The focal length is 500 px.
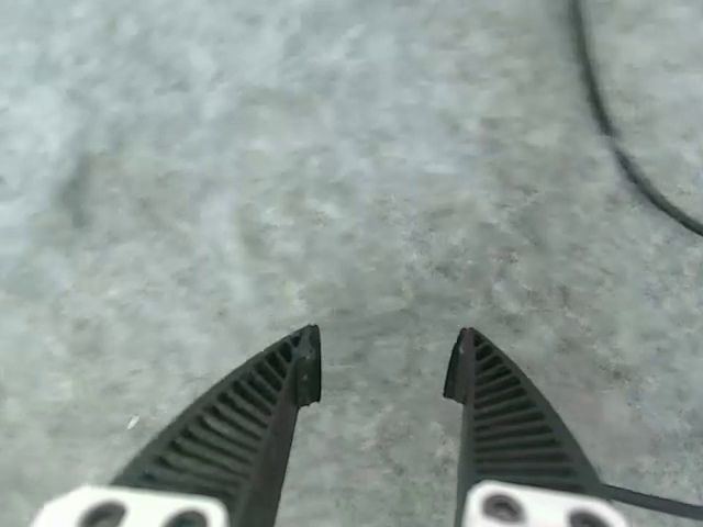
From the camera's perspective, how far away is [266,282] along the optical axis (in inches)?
5.90

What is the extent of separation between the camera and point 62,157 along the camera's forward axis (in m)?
0.15

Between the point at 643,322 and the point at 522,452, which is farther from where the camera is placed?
the point at 643,322

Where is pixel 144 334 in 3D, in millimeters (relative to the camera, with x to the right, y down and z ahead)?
(-60, 23, 149)

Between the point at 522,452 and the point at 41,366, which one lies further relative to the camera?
the point at 41,366

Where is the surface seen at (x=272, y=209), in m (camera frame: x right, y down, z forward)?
(-0.022, -0.015, 0.151)

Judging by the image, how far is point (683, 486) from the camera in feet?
0.50

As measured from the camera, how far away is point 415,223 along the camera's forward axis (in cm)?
15.3

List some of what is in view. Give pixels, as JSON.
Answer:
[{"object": "black cord", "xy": [615, 148]}]

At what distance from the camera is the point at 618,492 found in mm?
152

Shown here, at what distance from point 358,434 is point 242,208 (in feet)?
0.25

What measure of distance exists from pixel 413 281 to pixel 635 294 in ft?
0.23

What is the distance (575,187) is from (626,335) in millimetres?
48

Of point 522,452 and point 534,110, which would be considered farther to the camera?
point 534,110

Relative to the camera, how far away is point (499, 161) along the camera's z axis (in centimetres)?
15.6

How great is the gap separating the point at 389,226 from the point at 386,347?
0.04 meters

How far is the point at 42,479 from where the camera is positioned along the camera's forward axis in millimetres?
146

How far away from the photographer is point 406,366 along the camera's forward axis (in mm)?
150
